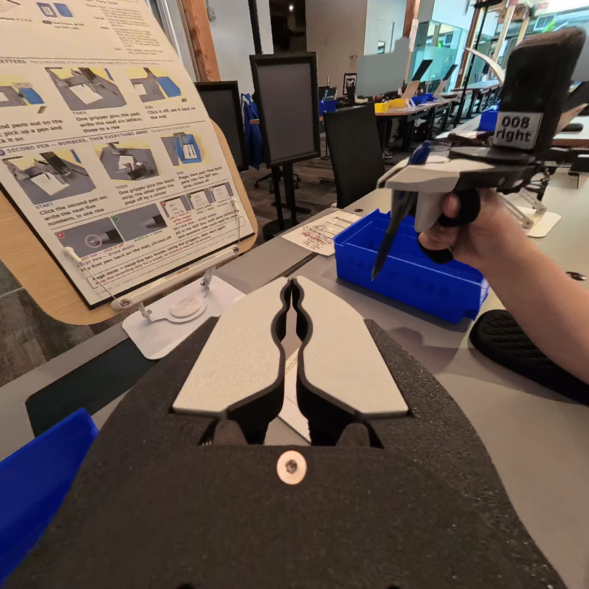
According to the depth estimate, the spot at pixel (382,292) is fifty-three centimetres from the camera.
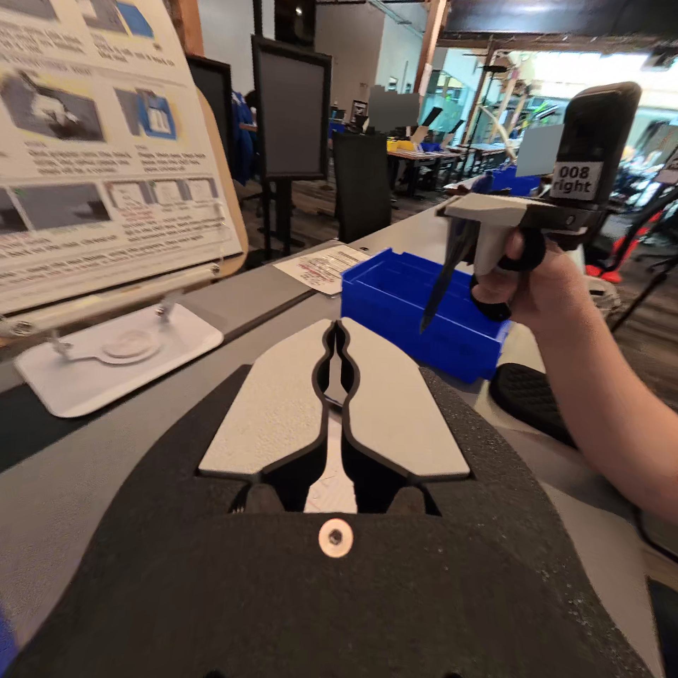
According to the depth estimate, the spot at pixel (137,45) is thirty centimetres from the camera.
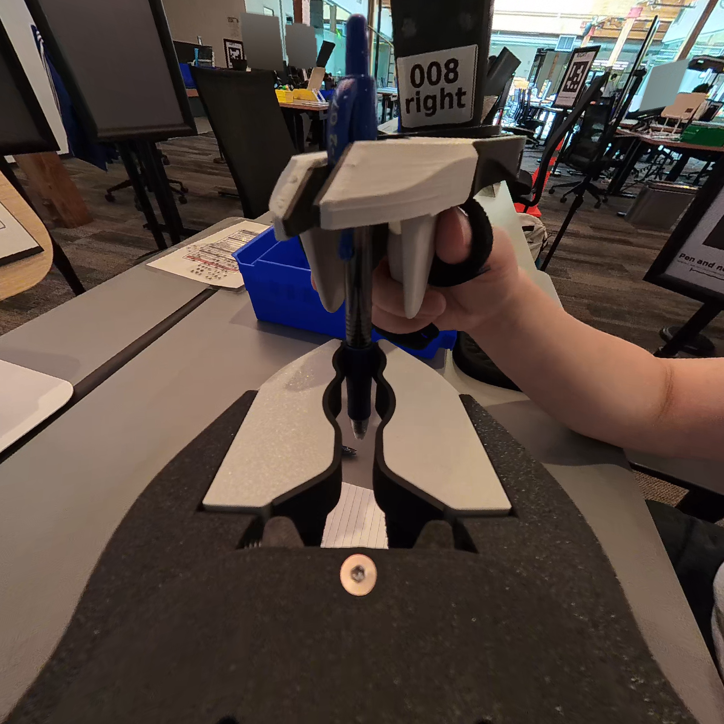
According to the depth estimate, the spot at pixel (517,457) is eight centimetres from the camera.
